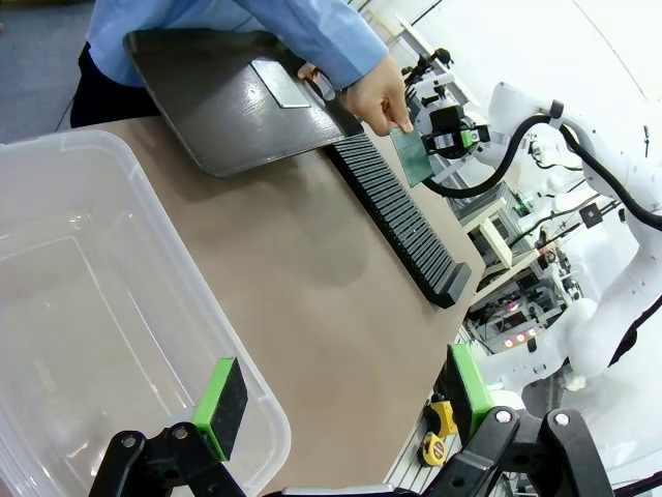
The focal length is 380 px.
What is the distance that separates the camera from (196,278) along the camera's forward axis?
288 millimetres

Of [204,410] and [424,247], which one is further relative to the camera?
[424,247]

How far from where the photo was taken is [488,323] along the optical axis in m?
2.899

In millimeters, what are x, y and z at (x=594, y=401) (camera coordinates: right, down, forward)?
(2603, 1451, 2851)

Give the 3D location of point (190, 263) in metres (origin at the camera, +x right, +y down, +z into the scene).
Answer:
(-0.113, 0.008, 0.289)

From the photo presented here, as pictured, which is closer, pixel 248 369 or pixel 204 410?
pixel 204 410

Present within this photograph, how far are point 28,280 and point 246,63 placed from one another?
49.3cm

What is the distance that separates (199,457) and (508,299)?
309.3cm

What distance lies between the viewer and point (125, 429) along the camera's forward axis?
0.890 ft

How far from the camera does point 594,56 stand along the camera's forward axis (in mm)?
2769

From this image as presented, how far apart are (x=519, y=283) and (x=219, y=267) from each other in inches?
107.65

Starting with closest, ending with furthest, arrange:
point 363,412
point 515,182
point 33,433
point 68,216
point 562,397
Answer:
point 33,433 < point 68,216 < point 363,412 < point 515,182 < point 562,397

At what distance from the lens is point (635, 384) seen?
2.572m

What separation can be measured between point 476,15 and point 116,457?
4178mm

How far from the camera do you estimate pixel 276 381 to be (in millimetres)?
411

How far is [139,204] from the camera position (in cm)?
29.9

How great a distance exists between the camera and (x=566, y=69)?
2.958 metres

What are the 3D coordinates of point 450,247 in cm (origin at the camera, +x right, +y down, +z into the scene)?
(31.0, -1.6, 93.7)

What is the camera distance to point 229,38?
1.902 feet

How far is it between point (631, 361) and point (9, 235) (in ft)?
13.668

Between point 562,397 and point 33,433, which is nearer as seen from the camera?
point 33,433

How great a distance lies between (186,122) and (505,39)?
3.848 metres

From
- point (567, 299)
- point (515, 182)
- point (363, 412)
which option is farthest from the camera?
point (515, 182)
